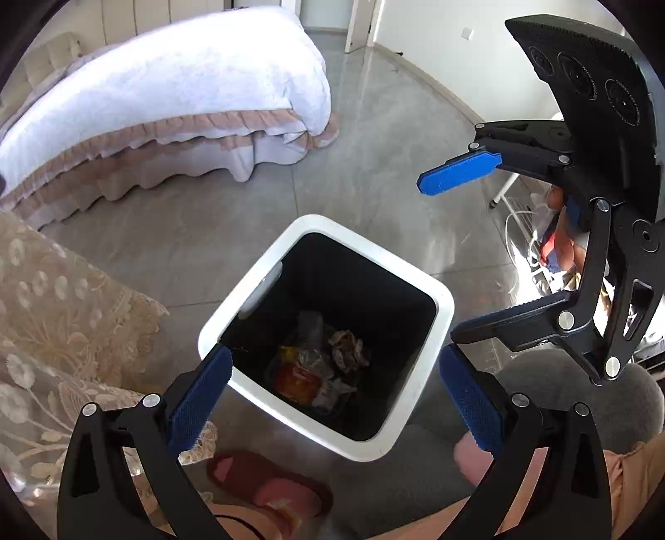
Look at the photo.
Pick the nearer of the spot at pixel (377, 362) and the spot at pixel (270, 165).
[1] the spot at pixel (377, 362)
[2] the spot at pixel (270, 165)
[1] the spot at pixel (377, 362)

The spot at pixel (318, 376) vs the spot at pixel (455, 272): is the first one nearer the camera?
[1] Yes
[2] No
[1] Yes

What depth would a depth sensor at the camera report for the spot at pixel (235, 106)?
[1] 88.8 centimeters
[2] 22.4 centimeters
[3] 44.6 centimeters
[3] 44.6 centimeters

